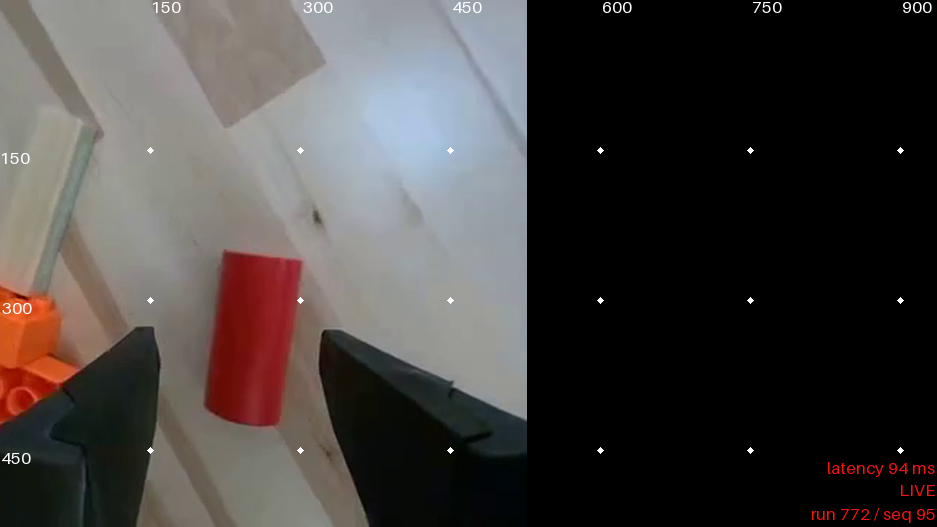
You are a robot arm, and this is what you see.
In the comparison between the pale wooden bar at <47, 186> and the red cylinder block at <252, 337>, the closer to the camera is the red cylinder block.
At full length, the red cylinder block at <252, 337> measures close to 6 centimeters.
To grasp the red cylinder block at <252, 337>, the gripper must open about 3 centimeters.
